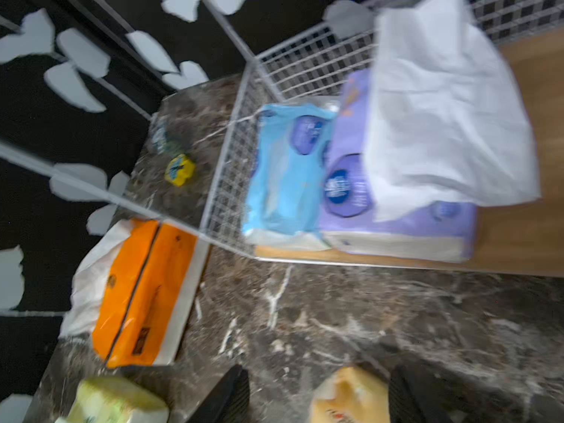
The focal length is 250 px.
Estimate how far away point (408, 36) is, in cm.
15.7
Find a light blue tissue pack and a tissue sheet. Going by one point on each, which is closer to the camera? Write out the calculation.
Light blue tissue pack: at (285, 193), depth ≈ 23.0 cm
Tissue sheet: at (449, 147), depth ≈ 14.1 cm
Compare the depths: 14.1 < 23.0
Closer to the camera: tissue sheet
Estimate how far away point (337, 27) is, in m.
0.366
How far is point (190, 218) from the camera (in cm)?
39.1
